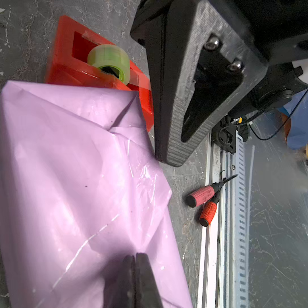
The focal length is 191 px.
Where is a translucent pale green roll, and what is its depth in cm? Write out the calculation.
Pixel: (108, 58)
Endpoints: (92, 49), (129, 70)
Span in pixels = sqrt((129 - 92)**2 + (70 - 49)**2) = 43 px
Actual span ~ 4.3 cm
Distance = focal length * actual span / span in pixels = 191 * 4.3 / 43 = 19.1 cm
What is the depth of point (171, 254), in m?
0.104
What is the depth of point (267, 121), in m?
0.577
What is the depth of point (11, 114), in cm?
7.9
